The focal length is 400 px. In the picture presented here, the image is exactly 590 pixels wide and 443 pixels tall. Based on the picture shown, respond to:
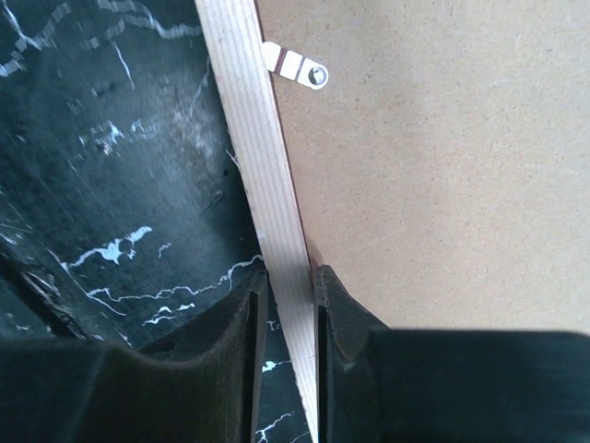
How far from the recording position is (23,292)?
0.191 m

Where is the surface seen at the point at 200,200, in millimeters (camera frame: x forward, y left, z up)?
(177, 41, 9)

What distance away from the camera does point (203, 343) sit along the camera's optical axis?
0.075 m

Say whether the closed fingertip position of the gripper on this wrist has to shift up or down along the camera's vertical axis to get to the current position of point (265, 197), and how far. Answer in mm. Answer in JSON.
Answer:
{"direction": "up", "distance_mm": 27}

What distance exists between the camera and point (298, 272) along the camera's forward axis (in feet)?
0.477

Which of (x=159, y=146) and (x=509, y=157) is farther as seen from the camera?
(x=159, y=146)

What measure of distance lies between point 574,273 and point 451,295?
52 mm

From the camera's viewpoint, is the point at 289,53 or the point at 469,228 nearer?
the point at 289,53

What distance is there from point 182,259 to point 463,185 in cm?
12.6

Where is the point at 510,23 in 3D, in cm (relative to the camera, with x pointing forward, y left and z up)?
(12.4, -6.9, 6.3)

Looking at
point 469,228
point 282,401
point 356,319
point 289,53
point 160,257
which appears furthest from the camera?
point 282,401

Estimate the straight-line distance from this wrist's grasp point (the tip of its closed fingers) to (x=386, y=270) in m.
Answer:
0.039

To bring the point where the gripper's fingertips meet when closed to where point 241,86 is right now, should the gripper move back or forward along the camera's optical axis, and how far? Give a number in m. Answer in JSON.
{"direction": "back", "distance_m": 0.030}

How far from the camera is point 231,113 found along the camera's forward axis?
122mm

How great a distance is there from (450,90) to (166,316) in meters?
0.161

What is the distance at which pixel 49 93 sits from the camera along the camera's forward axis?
0.508 feet

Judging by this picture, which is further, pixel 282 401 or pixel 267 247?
pixel 282 401

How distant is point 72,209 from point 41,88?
0.162ft

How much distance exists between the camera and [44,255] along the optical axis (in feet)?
0.604

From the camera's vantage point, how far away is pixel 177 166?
0.170m

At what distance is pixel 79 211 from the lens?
0.573 feet

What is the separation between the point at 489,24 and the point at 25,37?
160 millimetres

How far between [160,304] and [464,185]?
0.147 meters

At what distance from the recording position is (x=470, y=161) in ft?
0.460

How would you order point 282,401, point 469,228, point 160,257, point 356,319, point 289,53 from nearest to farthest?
1. point 356,319
2. point 289,53
3. point 469,228
4. point 160,257
5. point 282,401

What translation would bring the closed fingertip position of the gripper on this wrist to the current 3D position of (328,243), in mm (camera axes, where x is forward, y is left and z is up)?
(2, -14, 11)

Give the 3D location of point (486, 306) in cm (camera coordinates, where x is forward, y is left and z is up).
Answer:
(16.6, -8.2, -3.6)
